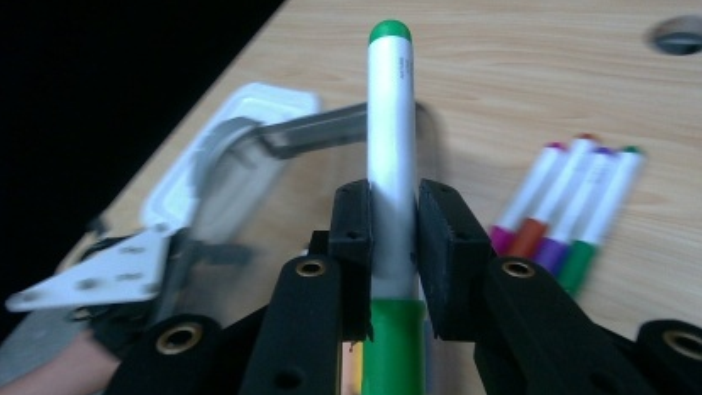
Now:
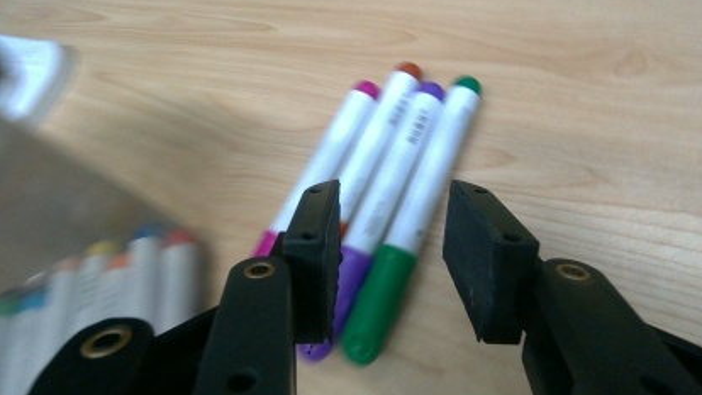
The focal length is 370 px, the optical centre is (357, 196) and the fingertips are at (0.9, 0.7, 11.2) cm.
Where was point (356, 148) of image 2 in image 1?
[554, 183]
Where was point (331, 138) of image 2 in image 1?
[534, 176]
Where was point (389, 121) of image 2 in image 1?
[575, 169]
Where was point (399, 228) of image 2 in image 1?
[588, 232]
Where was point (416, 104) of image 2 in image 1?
[595, 160]
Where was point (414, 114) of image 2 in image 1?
[594, 166]
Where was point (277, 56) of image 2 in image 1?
[482, 118]
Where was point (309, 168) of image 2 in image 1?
[521, 192]
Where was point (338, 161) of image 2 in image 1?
[540, 190]
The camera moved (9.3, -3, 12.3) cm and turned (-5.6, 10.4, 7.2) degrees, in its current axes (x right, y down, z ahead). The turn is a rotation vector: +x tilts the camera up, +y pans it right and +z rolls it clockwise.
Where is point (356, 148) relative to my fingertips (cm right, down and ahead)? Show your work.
Match in image 1: (554, 183)
Lens distortion: small
With the camera's turn undone = (554, 183) rotated by (5.6, -10.4, -7.2) degrees = (471, 130)
Shift in x = 471 - 356 = 115 px
Pixels from centre = 471 - 357 = 114 px
Depth = (focal length × move right - pixels from centre × move ahead) / shift = (370 × 9.3 - 114 × 12.3) / 115 = (3441 - 1402.2) / 115 = 2038.8 / 115 = 17.7 cm
Right of the camera = (x - centre x) × depth / focal length = (356 - 357) × 17.7 / 370 = 0.0 cm
Down from the camera = (y - centre y) × depth / focal length = (148 - 196) × 17.7 / 370 = -2.3 cm
Offset = (right, down, depth) - fingertips = (0.0, -2.3, 17.7) - (0.9, 0.7, 11.2) = (-0.9, -3.0, 6.5) cm
Would the fingertips close on that exact spot? no
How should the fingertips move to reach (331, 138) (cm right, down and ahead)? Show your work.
Match in image 1: (534, 176)
Lens distortion: small
With the camera's turn undone = (534, 176) rotated by (5.6, -10.4, -7.2) degrees = (453, 125)
Shift in x = 453 - 331 = 122 px
Pixels from centre = 453 - 357 = 96 px
Depth = (focal length × move right - pixels from centre × move ahead) / shift = (370 × 9.3 - 96 × 12.3) / 122 = (3441 - 1180.8) / 122 = 2260.2 / 122 = 18.5 cm
Right of the camera = (x - centre x) × depth / focal length = (331 - 357) × 18.5 / 370 = -1.3 cm
Down from the camera = (y - centre y) × depth / focal length = (138 - 196) × 18.5 / 370 = -2.9 cm
Offset = (right, down, depth) - fingertips = (-1.3, -2.9, 18.5) - (0.9, 0.7, 11.2) = (-2.2, -3.6, 7.3) cm
Would the fingertips close on that exact spot? no
